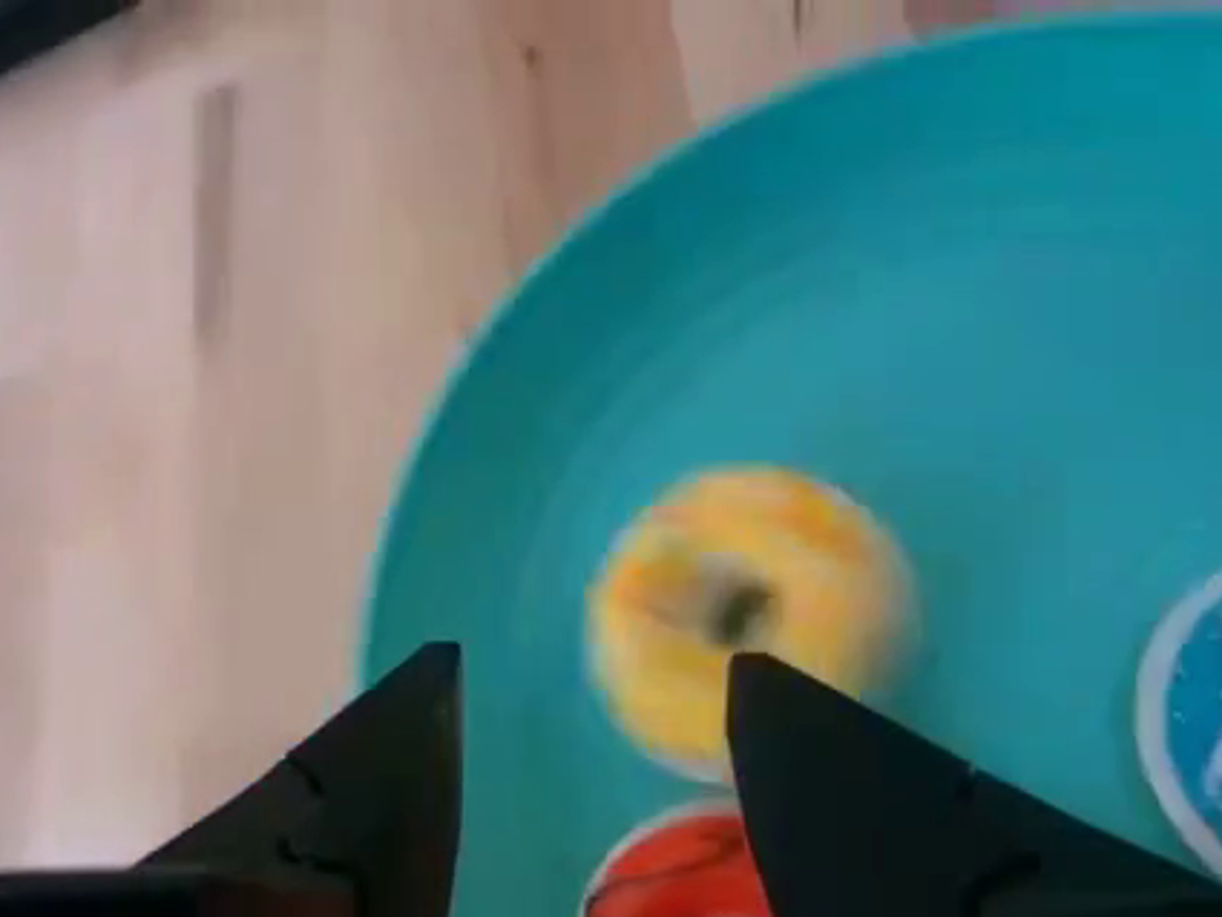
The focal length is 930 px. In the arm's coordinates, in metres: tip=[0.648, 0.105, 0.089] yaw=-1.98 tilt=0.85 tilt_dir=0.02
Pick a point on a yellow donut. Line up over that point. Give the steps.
Yellow donut: at (746, 610)
Going straight down, the gripper lands at: (705, 746)
Offset right in the picture ≈ 0.008 m
Offset up in the picture ≈ 0.021 m
Picture right, in the arm's axes = (cos(yaw), sin(yaw)) = (cos(-1.98), sin(-1.98)) = (-0.398, -0.917)
Picture up, in the arm's axes = (-sin(yaw), cos(yaw)) = (0.917, -0.398)
Move = offset right × picture right + offset up × picture up = 0.008 × (-0.398, -0.917) + 0.021 × (0.917, -0.398) = (0.016, -0.016) m
Target = tip + move = (0.648, 0.105) + (0.016, -0.016) = (0.664, 0.089) m
Length of the move = √(0.016² + (-0.016)²) = 0.023 m
Lined up already (within 0.02 m)? 0.023 ≥ 0.02, so no
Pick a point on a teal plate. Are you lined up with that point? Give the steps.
Teal plate: at (544, 432)
Going straight down, the gripper lands at: (705, 746)
Offset right in the picture ≈ -0.026 m
Offset up in the picture ≈ 0.061 m
Picture right, in the arm's axes = (cos(yaw), sin(yaw)) = (cos(-1.98), sin(-1.98)) = (-0.398, -0.917)
Picture up, in the arm's axes = (-sin(yaw), cos(yaw)) = (0.917, -0.398)
Move = offset right × picture right + offset up × picture up = -0.026 × (-0.398, -0.917) + 0.061 × (0.917, -0.398) = (0.066, 0.000) m
Target = tip + move = (0.648, 0.105) + (0.066, 0.000) = (0.714, 0.105) m
Length of the move = √(0.066² + 0.000²) = 0.066 m
Lined up (within 0.02 m)? 0.066 ≥ 0.02, so no
